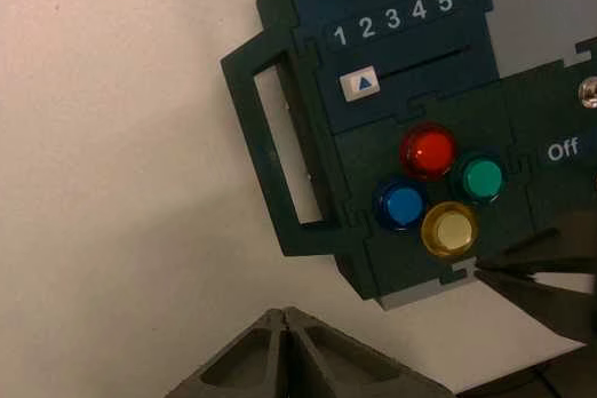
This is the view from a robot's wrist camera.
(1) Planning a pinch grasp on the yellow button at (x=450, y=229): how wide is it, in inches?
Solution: The yellow button at (x=450, y=229): about 1.3 inches.
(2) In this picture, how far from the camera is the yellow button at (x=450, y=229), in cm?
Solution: I'd say 28.2 centimetres.
